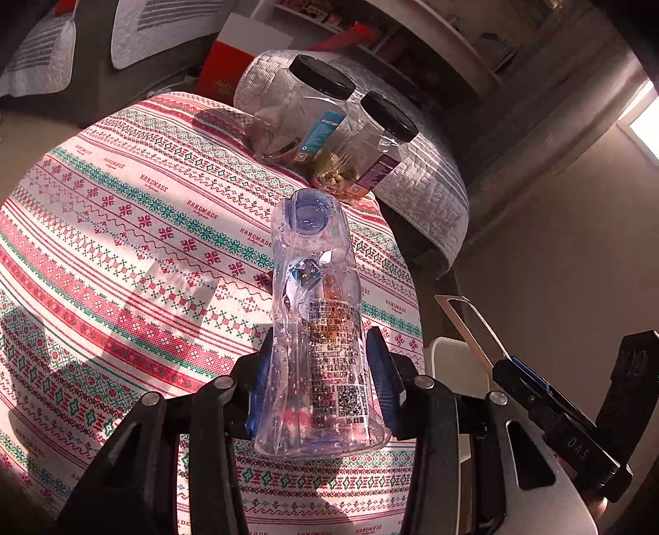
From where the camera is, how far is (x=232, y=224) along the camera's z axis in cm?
26.8

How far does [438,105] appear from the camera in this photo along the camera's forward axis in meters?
0.94

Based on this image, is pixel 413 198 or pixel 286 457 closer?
pixel 286 457

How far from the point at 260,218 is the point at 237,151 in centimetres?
11.8

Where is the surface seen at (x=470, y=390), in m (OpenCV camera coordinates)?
(0.311, 0.252, 0.435)

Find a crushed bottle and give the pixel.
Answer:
(317, 329)

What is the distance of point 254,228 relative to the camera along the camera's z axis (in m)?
0.28

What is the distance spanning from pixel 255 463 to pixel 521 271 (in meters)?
0.86

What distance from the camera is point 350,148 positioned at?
0.32 meters

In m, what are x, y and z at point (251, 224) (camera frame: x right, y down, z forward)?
(-0.085, -0.056, 0.282)

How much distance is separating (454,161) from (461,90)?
2.281ft

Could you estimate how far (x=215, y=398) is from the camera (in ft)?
0.22

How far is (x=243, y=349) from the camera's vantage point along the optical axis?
0.705ft

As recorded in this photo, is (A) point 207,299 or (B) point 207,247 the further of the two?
(B) point 207,247

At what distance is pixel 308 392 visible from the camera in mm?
78

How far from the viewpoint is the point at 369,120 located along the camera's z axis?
0.28 m

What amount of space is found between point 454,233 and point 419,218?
8.1 centimetres

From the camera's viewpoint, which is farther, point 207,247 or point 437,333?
point 437,333
